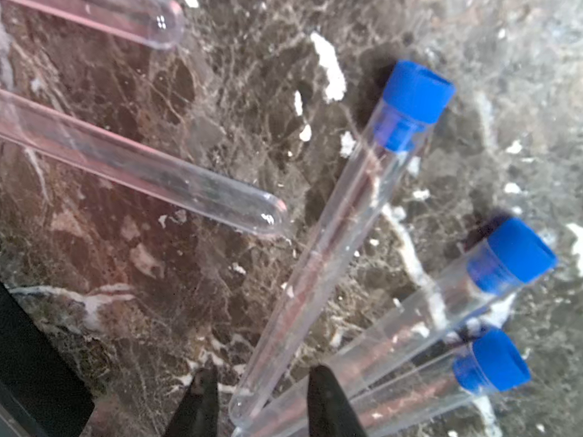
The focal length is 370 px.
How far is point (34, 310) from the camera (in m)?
0.184
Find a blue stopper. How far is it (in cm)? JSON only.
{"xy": [492, 367], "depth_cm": 12.7}
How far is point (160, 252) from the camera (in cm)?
15.1
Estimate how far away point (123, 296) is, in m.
0.166
